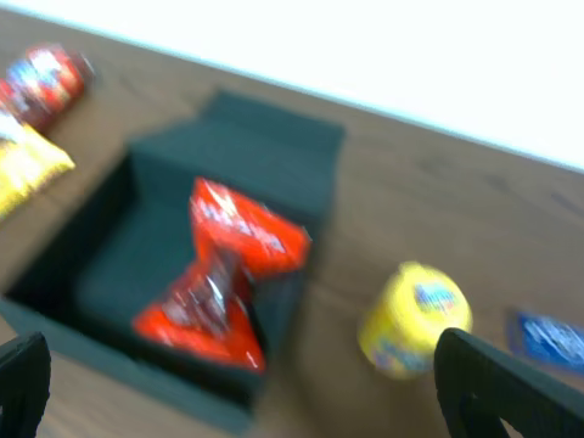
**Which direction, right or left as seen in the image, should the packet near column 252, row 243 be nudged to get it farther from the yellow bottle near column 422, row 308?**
Left.

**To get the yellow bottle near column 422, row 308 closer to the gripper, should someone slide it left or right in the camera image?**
Left.

